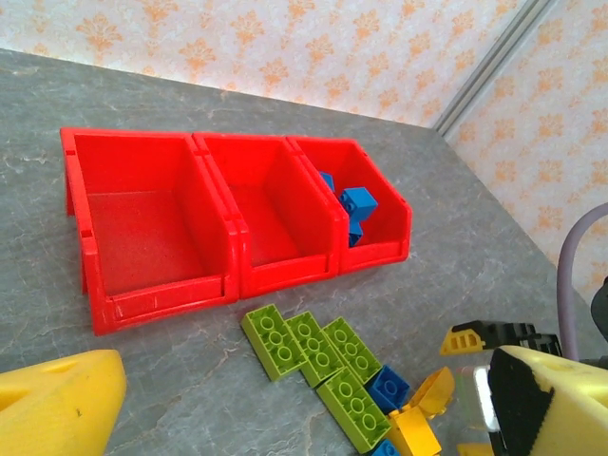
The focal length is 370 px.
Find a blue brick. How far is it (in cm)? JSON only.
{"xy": [357, 232], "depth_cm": 47.0}
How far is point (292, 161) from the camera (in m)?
0.45
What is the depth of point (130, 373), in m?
0.29
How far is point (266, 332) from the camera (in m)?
0.34
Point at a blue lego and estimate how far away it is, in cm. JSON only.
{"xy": [389, 389], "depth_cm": 35.8}
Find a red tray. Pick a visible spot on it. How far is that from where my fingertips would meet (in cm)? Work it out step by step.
Where the fingertips would meet: pixel (303, 367), depth: about 9.4 cm
Red tray: pixel (157, 233), depth: about 38.7 cm
Ahead = object depth - fingertip depth = 38.7 - 9.4 = 29.3 cm
Right of the fingertips: about -14.9 cm
Down from the fingertips: about -3.0 cm
Total distance = sqrt(ahead^2 + right^2 + down^2) = sqrt(29.3^2 + (-14.9)^2 + (-3.0)^2) = 33.0 cm
